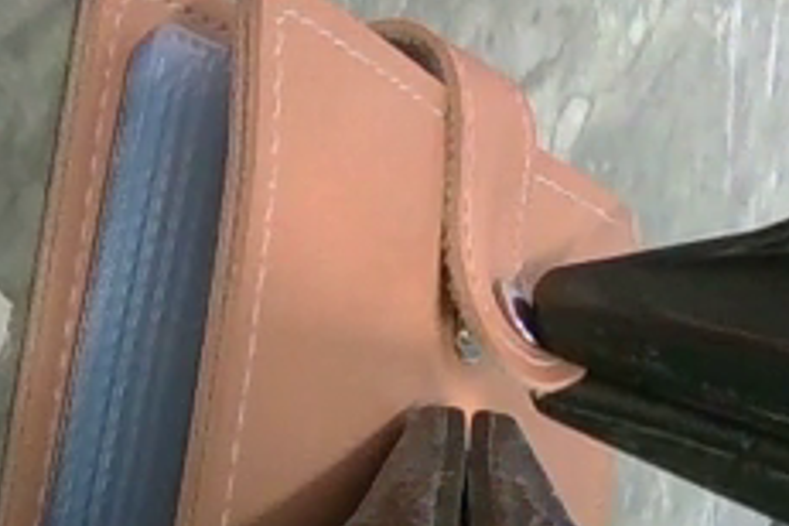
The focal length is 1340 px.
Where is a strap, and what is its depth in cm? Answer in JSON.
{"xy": [486, 111], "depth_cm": 15.6}
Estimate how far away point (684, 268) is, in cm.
15.8
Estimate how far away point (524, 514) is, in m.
0.107
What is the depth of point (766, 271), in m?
0.157
